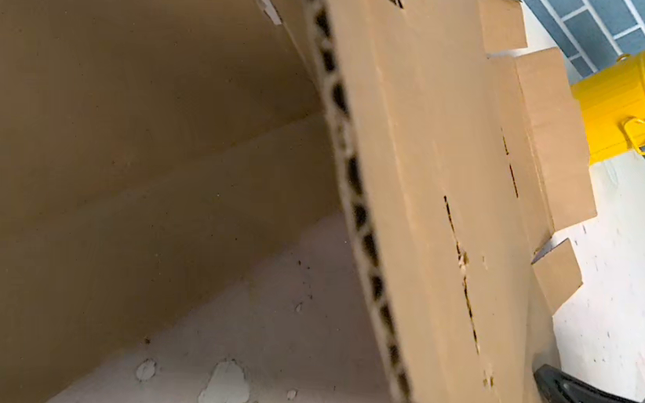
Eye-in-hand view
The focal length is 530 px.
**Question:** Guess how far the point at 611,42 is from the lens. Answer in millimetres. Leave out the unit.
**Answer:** 628

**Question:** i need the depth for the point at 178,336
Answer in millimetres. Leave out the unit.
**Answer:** 228

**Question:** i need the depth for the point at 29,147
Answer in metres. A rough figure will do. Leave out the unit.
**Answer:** 0.21

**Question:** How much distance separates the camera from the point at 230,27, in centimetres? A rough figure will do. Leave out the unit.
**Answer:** 28

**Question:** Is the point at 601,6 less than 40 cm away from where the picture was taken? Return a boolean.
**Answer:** false

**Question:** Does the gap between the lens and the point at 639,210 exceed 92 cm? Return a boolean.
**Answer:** false

